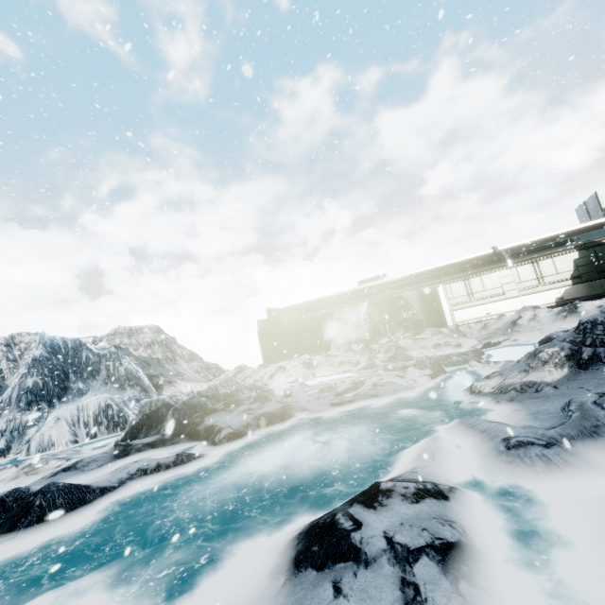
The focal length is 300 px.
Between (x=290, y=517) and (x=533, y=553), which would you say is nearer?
(x=533, y=553)

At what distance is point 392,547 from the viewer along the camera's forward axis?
6.43ft

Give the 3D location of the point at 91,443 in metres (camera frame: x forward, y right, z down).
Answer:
(9.98, -6.97, 4.66)

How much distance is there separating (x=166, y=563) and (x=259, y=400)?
5.16 meters

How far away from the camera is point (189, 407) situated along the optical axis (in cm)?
786

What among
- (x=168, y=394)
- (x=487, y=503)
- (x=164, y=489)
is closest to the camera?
(x=487, y=503)

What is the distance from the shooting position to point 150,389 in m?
15.8

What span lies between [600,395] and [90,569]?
20.2ft

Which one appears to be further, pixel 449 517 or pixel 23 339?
pixel 23 339

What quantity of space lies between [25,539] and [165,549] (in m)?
2.01

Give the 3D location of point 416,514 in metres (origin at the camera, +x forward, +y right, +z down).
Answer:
(2.26, 0.85, 1.59)

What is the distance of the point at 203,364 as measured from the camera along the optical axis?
71.7 ft

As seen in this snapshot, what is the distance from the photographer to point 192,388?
56.2ft

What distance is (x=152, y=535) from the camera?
12.0 feet

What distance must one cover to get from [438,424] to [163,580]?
13.5ft

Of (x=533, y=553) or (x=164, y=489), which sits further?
(x=164, y=489)

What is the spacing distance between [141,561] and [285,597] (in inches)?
79.9

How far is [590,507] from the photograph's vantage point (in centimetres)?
231

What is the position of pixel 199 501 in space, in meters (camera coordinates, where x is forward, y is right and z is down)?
(4.33, -1.47, 2.85)

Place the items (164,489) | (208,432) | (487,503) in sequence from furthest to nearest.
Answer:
(208,432), (164,489), (487,503)

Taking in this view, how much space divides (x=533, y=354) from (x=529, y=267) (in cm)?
1464

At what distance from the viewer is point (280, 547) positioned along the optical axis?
8.25ft

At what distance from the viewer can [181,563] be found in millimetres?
2857
